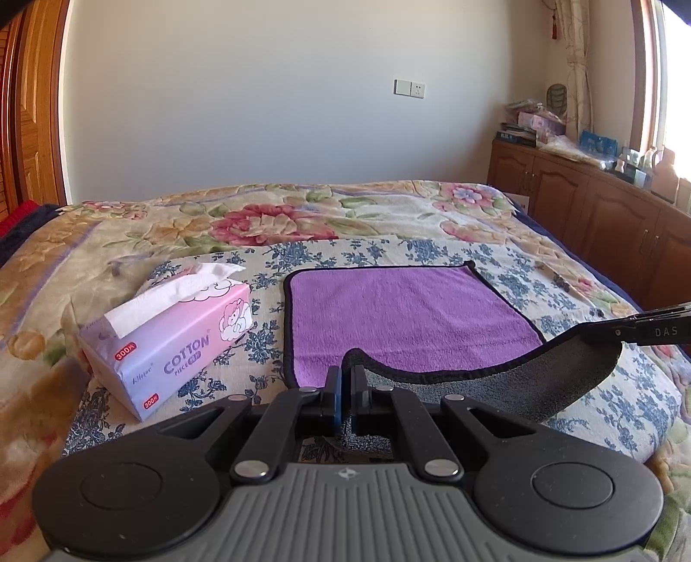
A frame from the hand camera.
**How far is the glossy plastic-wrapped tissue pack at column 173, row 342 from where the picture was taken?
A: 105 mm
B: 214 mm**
B: 214 mm

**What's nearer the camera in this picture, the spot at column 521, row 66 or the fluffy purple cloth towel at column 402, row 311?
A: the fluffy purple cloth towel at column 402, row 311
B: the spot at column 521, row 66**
A: the fluffy purple cloth towel at column 402, row 311

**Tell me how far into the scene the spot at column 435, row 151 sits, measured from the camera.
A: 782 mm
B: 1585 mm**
B: 1585 mm

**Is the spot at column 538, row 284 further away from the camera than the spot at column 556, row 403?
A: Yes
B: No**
A: Yes

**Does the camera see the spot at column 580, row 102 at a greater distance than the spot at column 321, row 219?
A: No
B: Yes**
B: Yes

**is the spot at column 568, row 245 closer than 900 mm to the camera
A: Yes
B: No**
B: No

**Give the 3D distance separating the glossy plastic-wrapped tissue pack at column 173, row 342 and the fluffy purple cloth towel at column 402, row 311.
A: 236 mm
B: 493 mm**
A: 236 mm

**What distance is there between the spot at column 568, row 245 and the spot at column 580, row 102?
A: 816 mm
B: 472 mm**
A: 816 mm

